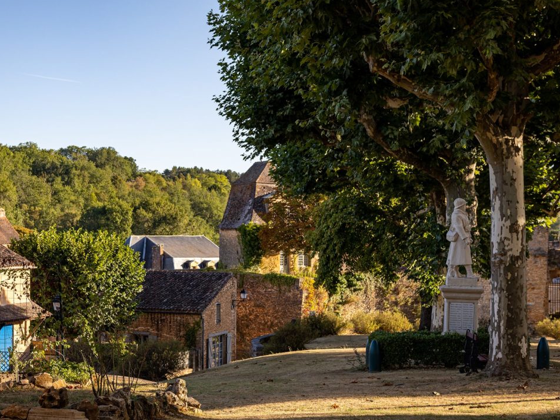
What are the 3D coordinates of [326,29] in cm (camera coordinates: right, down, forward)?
(83, -319, 1169)

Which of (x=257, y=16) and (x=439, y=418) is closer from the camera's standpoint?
(x=439, y=418)

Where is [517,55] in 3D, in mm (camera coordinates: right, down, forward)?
(4313, -2803, 12115)

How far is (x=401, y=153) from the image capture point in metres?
15.6

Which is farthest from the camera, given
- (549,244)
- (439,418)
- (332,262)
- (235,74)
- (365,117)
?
(549,244)

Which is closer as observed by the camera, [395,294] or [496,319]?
[496,319]

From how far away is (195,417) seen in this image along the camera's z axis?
950 centimetres

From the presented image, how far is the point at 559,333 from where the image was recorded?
99.1ft

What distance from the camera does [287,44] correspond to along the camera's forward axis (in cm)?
1195

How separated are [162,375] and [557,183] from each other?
49.7 feet

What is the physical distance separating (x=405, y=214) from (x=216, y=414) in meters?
13.4

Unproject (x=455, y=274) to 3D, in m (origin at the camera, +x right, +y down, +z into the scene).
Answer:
(4.18, 1.53, 15.89)

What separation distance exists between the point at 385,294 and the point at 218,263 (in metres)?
13.1

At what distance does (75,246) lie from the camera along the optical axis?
101ft

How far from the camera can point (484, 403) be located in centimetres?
1052

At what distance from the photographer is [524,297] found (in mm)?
12398

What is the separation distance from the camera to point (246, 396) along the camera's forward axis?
12853 mm

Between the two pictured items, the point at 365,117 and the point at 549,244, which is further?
the point at 549,244

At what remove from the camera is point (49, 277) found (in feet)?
90.9

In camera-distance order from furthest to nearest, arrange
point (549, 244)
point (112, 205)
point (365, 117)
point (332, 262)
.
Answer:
point (112, 205)
point (549, 244)
point (332, 262)
point (365, 117)

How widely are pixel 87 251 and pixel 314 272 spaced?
15.6 metres

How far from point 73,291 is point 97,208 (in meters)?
61.7

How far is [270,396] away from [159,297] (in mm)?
22901
